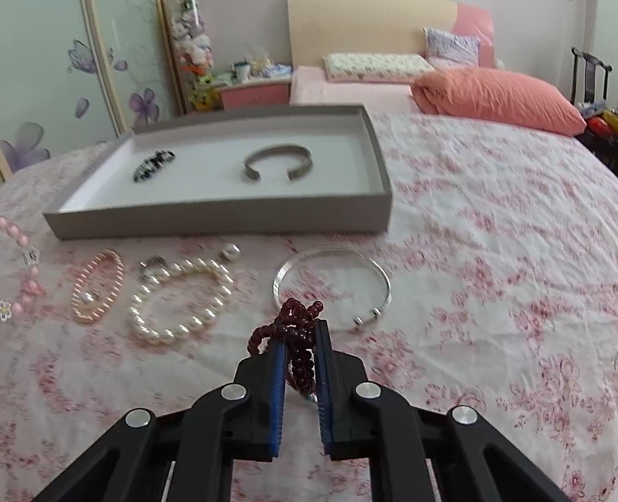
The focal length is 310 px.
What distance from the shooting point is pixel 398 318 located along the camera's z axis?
0.569 ft

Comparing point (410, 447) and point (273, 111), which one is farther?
point (273, 111)

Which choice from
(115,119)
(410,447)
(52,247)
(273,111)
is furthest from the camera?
(115,119)

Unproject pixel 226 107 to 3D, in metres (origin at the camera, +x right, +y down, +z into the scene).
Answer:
(-0.530, -0.932, 1.823)

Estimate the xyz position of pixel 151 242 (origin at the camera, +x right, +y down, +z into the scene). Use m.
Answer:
(-0.130, -0.007, 0.236)

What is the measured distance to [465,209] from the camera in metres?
0.24

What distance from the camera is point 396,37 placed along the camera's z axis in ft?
5.60

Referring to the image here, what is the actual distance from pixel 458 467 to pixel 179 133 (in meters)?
0.44

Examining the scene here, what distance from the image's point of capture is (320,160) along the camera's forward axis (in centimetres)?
30.8

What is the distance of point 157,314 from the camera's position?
0.604ft

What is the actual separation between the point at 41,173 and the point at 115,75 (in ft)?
4.11

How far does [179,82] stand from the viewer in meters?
1.95

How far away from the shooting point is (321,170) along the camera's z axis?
29.4 centimetres

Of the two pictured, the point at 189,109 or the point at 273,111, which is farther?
the point at 189,109

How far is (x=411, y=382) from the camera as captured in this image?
0.14m

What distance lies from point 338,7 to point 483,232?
2102 mm

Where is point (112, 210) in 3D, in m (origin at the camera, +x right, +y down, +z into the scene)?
(-0.161, -0.033, 0.219)

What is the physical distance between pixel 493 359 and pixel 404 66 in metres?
1.85

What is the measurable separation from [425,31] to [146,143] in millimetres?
2093

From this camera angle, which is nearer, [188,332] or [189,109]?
[188,332]

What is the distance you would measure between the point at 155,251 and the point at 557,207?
1.246 feet

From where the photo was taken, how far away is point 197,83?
1815mm

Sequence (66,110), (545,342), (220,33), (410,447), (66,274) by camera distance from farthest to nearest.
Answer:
1. (220,33)
2. (66,110)
3. (66,274)
4. (545,342)
5. (410,447)
